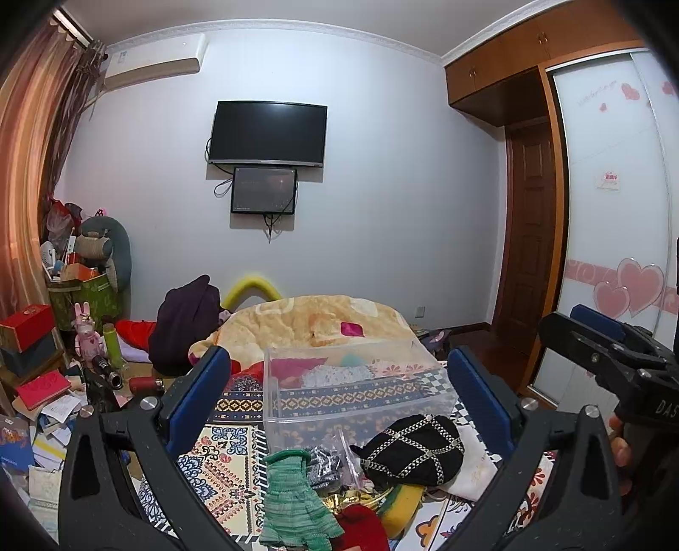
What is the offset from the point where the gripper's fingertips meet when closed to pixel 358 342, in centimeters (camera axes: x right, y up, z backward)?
(5.8, -18.3, -67.9)

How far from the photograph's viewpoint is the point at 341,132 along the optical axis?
1601mm

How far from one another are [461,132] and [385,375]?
2229mm

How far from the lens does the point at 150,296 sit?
1.44 m

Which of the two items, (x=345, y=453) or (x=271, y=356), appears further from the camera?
(x=271, y=356)

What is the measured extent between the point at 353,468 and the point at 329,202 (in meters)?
1.61

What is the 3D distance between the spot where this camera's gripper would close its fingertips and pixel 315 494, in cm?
17.2

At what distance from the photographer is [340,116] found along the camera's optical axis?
5.164ft

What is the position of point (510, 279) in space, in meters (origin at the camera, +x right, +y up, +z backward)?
(1.569, -0.052, -2.034)

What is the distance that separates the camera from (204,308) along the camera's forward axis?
0.89 m

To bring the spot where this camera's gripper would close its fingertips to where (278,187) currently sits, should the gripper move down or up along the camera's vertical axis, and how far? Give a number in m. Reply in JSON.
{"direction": "up", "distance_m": 0.557}

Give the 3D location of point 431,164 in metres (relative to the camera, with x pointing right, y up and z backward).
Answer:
(0.714, 0.859, -1.830)

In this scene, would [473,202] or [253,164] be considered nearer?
[253,164]

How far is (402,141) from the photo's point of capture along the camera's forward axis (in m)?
1.73

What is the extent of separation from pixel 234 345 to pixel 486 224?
88.57 inches

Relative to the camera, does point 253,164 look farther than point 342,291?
No

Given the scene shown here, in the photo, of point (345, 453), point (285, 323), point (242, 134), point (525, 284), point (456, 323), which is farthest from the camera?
point (456, 323)

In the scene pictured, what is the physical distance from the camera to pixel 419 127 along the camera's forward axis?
1747mm

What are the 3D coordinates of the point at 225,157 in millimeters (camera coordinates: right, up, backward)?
(-700, 713, -1368)

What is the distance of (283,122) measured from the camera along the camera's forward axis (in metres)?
1.42

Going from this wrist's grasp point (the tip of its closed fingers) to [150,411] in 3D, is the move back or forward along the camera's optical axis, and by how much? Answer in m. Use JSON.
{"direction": "back", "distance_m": 0.072}

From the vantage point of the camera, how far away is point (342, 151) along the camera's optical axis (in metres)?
1.63

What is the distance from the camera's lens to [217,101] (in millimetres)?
1318

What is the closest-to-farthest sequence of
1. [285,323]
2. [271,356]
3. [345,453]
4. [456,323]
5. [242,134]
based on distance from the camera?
[345,453]
[271,356]
[285,323]
[242,134]
[456,323]

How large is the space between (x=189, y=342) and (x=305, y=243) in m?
1.07

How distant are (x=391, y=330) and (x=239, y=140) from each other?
138.2 cm

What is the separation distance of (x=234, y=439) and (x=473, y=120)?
2.67m
